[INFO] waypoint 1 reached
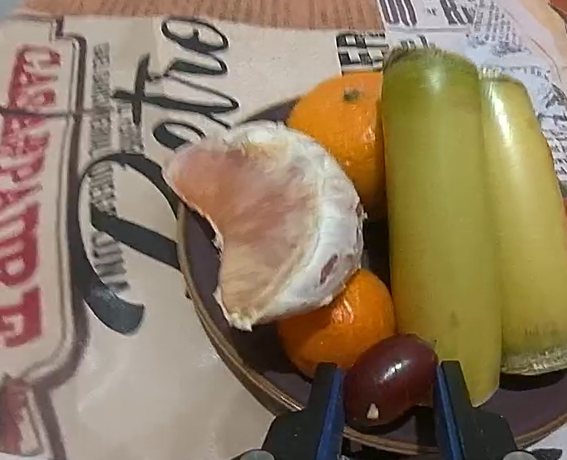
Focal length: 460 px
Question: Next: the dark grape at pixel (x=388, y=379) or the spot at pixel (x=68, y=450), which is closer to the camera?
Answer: dark grape at pixel (x=388, y=379)

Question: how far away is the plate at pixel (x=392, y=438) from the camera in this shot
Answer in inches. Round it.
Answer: 5

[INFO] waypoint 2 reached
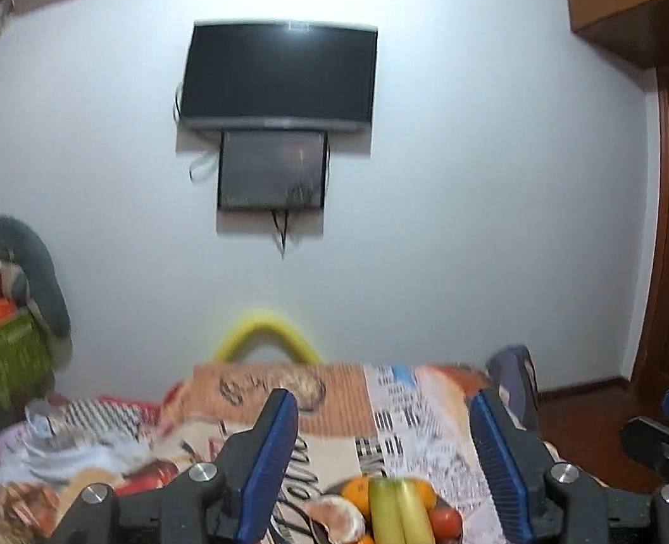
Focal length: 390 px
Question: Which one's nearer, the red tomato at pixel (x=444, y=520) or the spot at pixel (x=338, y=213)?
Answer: red tomato at pixel (x=444, y=520)

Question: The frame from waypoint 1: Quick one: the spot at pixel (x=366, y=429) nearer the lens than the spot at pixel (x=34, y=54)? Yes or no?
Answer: yes

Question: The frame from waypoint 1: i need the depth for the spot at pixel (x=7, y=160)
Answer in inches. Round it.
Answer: 9

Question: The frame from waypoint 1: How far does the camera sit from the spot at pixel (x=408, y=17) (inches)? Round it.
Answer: 14

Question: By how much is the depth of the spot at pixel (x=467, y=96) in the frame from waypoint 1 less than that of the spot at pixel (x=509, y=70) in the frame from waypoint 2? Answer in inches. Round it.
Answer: 54

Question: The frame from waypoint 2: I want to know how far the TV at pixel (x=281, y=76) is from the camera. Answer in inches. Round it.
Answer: 52

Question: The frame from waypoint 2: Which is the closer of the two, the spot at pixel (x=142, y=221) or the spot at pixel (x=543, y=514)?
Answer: spot at pixel (x=543, y=514)

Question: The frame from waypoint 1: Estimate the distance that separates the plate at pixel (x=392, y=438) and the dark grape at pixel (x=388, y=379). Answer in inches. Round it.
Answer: 1

